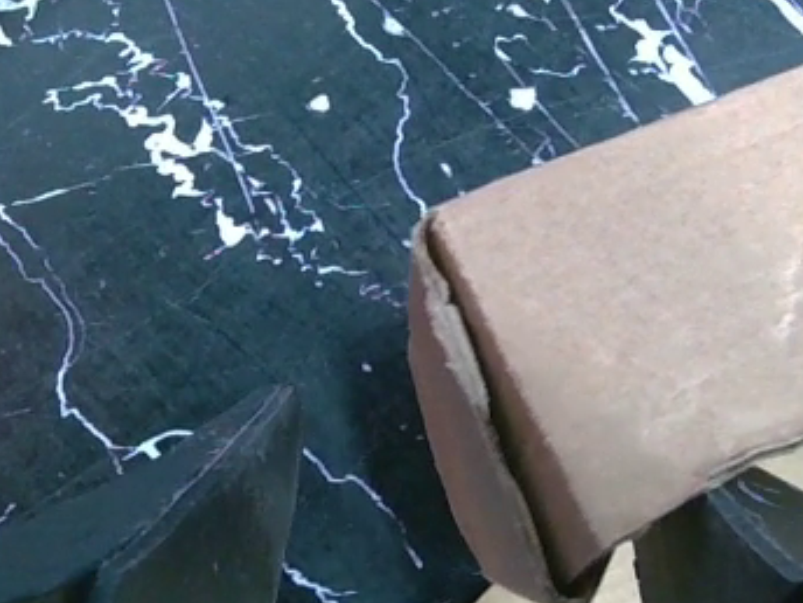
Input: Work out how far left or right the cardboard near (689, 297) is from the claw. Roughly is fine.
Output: 3 cm to the right
